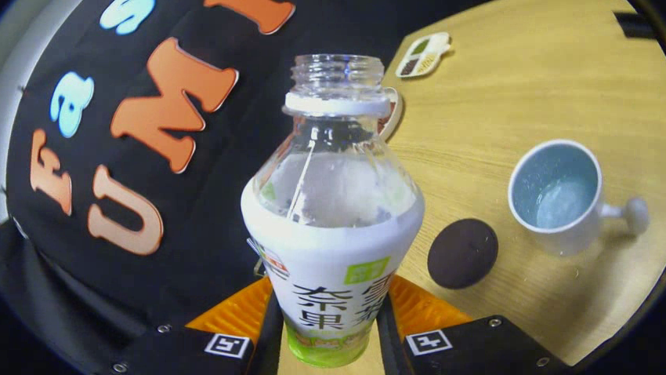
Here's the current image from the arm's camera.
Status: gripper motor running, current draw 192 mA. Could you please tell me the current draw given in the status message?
The current draw is 192 mA.
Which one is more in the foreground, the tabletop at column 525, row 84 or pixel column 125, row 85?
tabletop at column 525, row 84
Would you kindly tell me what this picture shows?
A gripper with orange fingers holds an uncapped plastic bottle near a wooden table with a mug and a dark round object on it.
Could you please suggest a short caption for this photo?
Gripper holding an open plastic bottle
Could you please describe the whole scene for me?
In the foreground, a gripper with orange fingers and black-and-white markers holds a clear, uncapped bottle with a white and green label. A light wooden tabletop on the right holds a light-coloured mug, a dark round object and a small white dish with sections. On the left, orange and light blue letters are arranged on a black surface.
